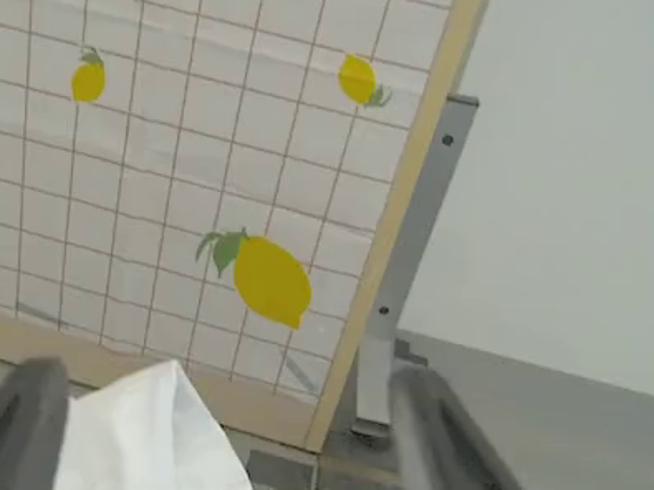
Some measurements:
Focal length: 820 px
Operator: At what distance from the camera does the surface at (x=277, y=461) appear (millimetres)? Reply in plain English.
Robot: As far as I can tell, the surface at (x=277, y=461) is 884 millimeters from the camera.
Operator: How far from the camera would you say the surface at (x=19, y=257) is (millimetres)? Reply in plain English.
Robot: The surface at (x=19, y=257) sits 811 millimeters from the camera.
Operator: What's the z-distance of the surface at (x=628, y=204) from the camera (millimetres)? Reply in plain English.
Robot: Along the camera's viewing axis, the surface at (x=628, y=204) is 904 millimeters out.
Operator: Which has the larger depth value, the surface at (x=542, y=177) or the surface at (x=297, y=43)? Reply in plain English.
Robot: Comparing the surface at (x=542, y=177) with the surface at (x=297, y=43), the object at greater depth is the surface at (x=542, y=177).
